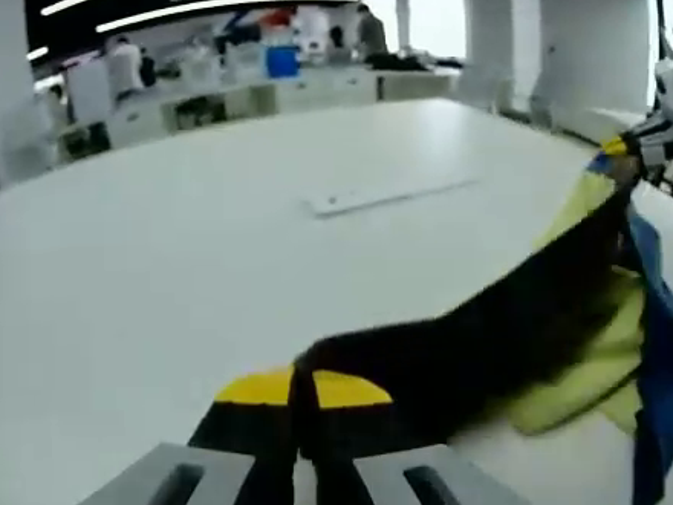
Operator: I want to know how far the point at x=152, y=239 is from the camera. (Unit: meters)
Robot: Maybe 0.344m.
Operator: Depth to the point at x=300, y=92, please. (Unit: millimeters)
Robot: That's 2067mm.
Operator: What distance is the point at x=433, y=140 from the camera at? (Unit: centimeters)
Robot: It's roughly 62.2cm from the lens.
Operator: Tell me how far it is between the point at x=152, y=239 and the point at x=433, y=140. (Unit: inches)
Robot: I get 21.6in.
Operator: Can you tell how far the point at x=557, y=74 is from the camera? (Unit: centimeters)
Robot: Its depth is about 333.4cm.
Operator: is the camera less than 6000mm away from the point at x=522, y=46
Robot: yes
